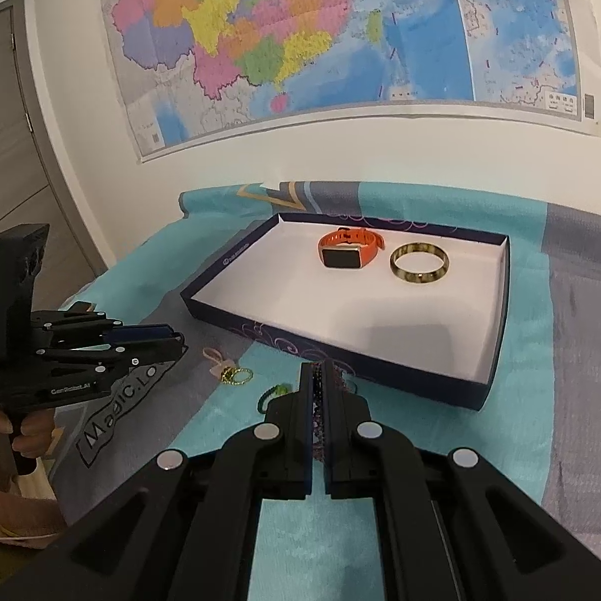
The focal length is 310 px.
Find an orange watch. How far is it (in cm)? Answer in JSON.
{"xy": [349, 255], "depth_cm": 31.5}
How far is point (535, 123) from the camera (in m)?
0.241
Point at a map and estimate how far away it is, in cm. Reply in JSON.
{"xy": [221, 37], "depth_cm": 35.5}
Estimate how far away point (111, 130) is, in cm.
67.4
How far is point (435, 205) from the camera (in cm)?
35.9
